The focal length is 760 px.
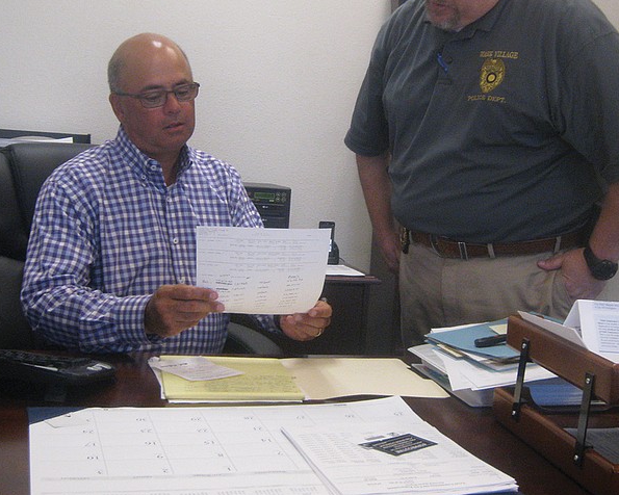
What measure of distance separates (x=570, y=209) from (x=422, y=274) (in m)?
0.40

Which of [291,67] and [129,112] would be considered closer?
[129,112]

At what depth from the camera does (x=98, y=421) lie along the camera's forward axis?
1.01 m

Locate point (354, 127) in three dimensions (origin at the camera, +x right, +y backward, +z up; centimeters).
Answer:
(13, -219, 35)

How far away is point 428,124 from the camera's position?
1.88 m

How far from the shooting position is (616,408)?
1.25 meters

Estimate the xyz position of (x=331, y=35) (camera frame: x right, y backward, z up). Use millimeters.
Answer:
(80, -2736, 770)

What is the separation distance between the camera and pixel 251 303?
1.30m

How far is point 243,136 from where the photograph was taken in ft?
8.93

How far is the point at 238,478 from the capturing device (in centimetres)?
87

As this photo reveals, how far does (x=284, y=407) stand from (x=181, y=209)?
725 mm

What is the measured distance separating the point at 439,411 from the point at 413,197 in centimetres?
83

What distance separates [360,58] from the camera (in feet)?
9.10

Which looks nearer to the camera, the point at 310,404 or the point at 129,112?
the point at 310,404

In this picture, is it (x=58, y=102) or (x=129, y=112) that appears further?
(x=58, y=102)

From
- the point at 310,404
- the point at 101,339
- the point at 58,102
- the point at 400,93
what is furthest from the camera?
the point at 58,102

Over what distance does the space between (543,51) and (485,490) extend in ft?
3.90

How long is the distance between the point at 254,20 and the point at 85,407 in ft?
6.23

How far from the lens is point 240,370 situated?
129cm

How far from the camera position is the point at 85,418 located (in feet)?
3.34

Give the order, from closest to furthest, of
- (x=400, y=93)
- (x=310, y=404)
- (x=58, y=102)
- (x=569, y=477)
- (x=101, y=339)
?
(x=569, y=477) → (x=310, y=404) → (x=101, y=339) → (x=400, y=93) → (x=58, y=102)

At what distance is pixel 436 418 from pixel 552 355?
0.71ft

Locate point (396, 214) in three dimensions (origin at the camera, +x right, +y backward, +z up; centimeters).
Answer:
(23, -199, 9)
